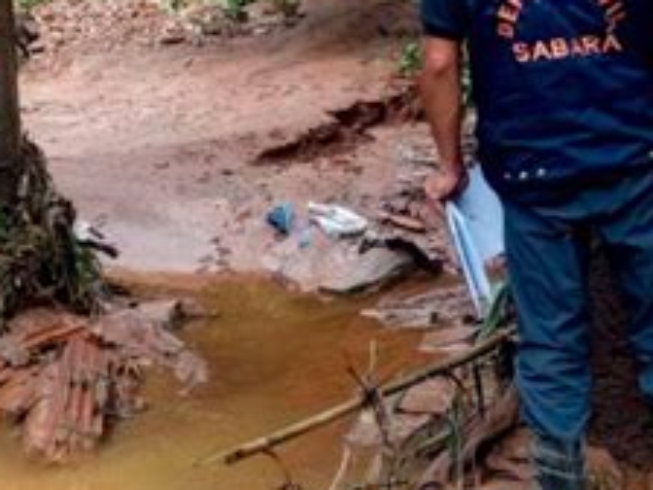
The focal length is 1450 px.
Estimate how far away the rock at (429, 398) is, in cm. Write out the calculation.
Edges: (401, 396), (455, 395)
Real span ≈ 18.8 cm
Span in the image = √((455 - 401)² + (396 - 395)²) = 54 px
Distance from the camera = focal length · real span / span in the image = 1450 · 18.8 / 54 = 504.8 cm
